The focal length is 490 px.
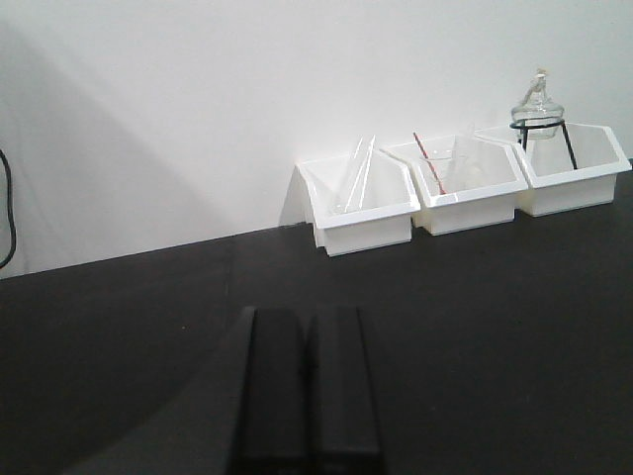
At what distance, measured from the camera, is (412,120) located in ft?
2.97

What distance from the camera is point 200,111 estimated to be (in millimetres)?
856

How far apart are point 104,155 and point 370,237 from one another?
1.592ft

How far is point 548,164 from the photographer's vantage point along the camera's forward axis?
2.793 feet

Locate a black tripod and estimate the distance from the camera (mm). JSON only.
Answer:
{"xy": [569, 145], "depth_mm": 807}

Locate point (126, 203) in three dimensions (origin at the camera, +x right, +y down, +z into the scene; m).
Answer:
(-0.323, -0.023, 0.881)

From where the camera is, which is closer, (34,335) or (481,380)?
(481,380)

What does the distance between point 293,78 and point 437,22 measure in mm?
272

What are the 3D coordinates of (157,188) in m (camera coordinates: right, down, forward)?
(-0.267, -0.050, 0.882)

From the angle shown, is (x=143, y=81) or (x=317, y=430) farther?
(x=143, y=81)

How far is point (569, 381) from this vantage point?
39.3 cm

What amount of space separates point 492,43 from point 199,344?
72.6 cm

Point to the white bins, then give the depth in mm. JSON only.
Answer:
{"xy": [365, 231], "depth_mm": 721}

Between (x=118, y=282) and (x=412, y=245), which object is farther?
(x=118, y=282)

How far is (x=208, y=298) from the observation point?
0.66 metres

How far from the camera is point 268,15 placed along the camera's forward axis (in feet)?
2.72

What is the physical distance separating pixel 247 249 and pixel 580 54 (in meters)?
0.71

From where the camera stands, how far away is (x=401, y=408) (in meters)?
0.08

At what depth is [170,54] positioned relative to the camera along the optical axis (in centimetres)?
82.6
